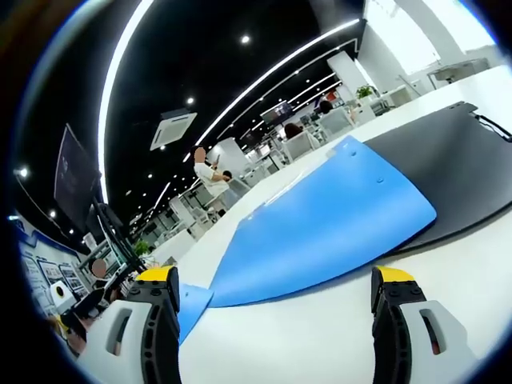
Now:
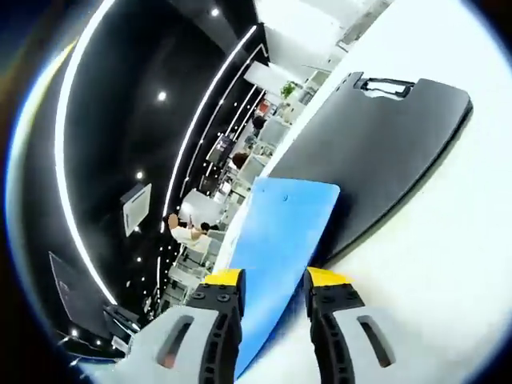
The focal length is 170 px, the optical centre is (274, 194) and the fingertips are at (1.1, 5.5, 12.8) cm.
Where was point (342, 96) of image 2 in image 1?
[453, 115]
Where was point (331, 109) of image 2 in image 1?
[439, 119]
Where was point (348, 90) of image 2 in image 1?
[463, 113]
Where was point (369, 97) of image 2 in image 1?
[483, 127]
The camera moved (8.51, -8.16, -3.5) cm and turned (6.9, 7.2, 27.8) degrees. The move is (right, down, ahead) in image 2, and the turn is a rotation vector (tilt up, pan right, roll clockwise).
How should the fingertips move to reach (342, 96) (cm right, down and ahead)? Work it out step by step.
In image 1: (453, 115)
Lens distortion: too large to triangulate
Depth by eye: about 23.3 cm
Right of the camera: about 11.5 cm
Down from the camera: about -16.5 cm
From the fingertips = (right, down, depth) - fingertips = (11.5, -16.5, 23.3) - (1.1, 5.5, 12.8) = (10.4, -22.0, 10.5) cm
Would closing now pinch that exact spot? no
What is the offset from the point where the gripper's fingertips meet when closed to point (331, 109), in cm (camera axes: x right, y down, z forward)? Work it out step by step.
In image 1: (439, 119)
Lens distortion: too large to triangulate
Depth by eye: about 25.6 cm
Right of the camera: about 10.0 cm
Down from the camera: about -14.8 cm
From the fingertips = (right, down, depth) - fingertips = (10.0, -14.8, 25.6) - (1.1, 5.5, 12.8) = (8.9, -20.3, 12.8) cm
Would closing now pinch that exact spot? no
